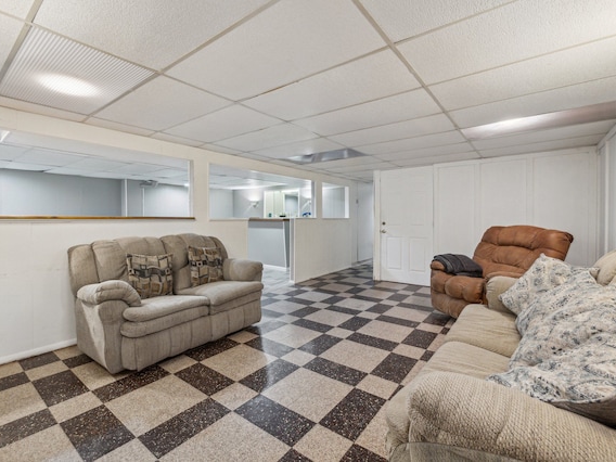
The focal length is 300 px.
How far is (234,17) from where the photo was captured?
1.41 m

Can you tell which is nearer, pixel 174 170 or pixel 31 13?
pixel 31 13

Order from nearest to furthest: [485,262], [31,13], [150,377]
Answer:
[31,13] < [150,377] < [485,262]

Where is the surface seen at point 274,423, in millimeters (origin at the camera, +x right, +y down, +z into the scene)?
(-190, 1084, 1696)

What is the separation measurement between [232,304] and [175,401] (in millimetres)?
1085

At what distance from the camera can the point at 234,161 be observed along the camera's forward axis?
4.32 metres

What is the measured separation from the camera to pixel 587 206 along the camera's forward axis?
4.17 m

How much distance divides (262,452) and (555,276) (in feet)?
6.62

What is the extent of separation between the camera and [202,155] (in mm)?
3871

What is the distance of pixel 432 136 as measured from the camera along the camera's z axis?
3.49 metres

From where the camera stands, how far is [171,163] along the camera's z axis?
4188 mm

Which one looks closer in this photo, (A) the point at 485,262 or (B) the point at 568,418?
(B) the point at 568,418

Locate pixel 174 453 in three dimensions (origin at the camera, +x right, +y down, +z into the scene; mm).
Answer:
(-659, 1093, 1452)

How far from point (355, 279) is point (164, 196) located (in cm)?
523

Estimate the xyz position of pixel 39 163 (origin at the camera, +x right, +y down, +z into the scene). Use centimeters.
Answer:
(-418, -105, 450)

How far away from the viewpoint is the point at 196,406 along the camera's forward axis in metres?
1.84

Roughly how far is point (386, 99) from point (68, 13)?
6.66 ft

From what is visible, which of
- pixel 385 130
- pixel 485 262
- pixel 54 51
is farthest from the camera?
pixel 485 262

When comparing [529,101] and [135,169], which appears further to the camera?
[135,169]

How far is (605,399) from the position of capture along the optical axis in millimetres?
784

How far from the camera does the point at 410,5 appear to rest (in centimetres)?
137

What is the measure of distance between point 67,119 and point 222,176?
11.1 ft

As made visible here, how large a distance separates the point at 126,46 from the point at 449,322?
12.2ft
